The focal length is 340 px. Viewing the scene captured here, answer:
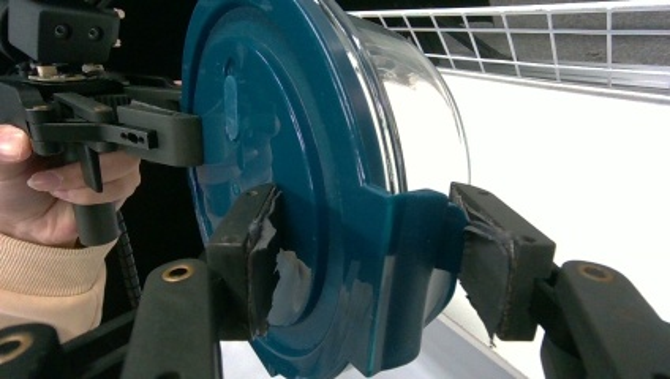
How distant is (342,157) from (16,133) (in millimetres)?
183

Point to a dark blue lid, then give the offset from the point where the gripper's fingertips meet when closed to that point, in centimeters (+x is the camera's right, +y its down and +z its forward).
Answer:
(291, 158), offset (-2.0, -1.4, -2.2)

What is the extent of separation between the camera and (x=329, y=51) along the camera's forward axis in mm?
74

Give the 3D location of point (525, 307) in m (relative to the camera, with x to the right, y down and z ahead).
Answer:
(0.037, 0.023, 0.067)

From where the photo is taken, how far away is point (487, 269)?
73 mm

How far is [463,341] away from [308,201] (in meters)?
0.328

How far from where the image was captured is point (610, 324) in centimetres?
5.1

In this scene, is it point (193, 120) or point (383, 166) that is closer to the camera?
point (383, 166)

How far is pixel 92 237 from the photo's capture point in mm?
235

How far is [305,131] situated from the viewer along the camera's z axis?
83mm

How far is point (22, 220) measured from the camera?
9.09 inches

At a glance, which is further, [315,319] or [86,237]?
[86,237]

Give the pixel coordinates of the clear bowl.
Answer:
(419, 103)

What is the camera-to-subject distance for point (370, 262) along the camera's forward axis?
0.072 m

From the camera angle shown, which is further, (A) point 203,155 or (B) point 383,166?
(A) point 203,155

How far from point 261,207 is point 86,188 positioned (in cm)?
19.2

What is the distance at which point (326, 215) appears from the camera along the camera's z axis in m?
0.083

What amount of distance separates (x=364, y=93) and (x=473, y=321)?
330mm

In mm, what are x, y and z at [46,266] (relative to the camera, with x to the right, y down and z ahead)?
(-209, 56, 247)
